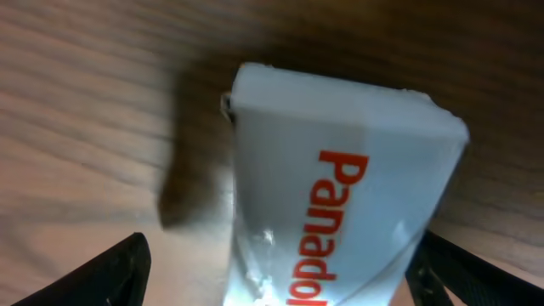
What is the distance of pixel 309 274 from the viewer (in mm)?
67

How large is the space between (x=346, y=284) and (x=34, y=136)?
112 millimetres

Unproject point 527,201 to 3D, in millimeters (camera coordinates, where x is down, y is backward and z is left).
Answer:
(15, -85, -80)

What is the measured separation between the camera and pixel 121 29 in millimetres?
78

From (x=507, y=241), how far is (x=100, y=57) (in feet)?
0.470

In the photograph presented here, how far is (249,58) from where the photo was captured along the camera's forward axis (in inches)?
3.02

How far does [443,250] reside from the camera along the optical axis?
0.074 meters

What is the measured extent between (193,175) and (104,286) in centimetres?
3.9

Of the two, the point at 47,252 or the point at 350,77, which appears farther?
the point at 47,252

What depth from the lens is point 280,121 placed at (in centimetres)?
5.1

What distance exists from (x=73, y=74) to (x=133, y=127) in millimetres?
24

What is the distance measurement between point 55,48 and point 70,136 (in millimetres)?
29

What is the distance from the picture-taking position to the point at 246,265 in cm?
6.9

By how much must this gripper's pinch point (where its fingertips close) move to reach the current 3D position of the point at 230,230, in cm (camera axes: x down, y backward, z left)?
(-0.5, -0.8, 1.4)

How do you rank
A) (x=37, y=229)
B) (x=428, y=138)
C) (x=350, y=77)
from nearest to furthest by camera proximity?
(x=428, y=138), (x=350, y=77), (x=37, y=229)

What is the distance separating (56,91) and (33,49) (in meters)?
0.013

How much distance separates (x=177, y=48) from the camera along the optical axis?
0.078m

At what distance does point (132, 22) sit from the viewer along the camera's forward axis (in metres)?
0.077

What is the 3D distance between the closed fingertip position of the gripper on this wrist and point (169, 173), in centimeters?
4.4

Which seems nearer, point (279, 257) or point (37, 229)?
point (279, 257)

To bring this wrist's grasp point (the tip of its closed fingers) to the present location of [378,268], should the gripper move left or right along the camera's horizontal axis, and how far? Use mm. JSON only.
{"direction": "right", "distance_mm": 27}

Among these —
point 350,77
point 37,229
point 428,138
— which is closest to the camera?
point 428,138

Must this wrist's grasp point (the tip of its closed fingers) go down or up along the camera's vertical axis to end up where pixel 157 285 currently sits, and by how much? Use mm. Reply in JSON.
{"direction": "down", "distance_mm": 24}

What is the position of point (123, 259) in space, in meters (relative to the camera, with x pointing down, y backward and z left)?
(0.032, -0.081, 0.043)

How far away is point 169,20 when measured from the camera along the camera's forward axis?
0.075 meters

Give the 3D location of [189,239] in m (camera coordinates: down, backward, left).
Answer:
(0.034, -0.107, 0.031)
